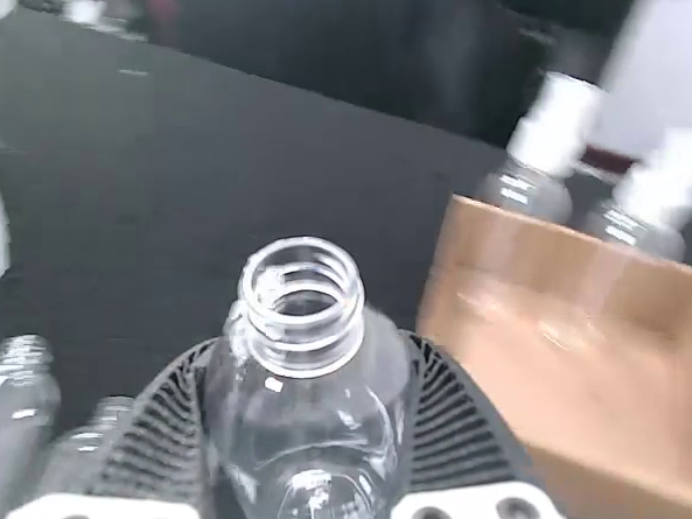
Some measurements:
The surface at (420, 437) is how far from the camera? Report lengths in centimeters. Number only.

9.6

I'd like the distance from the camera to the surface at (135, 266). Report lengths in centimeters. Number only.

32.0

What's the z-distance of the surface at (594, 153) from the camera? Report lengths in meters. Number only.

1.708

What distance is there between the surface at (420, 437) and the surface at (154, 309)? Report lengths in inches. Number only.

9.4

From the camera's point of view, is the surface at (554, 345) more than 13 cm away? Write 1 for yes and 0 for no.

1

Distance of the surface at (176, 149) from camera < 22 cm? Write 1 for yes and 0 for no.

0

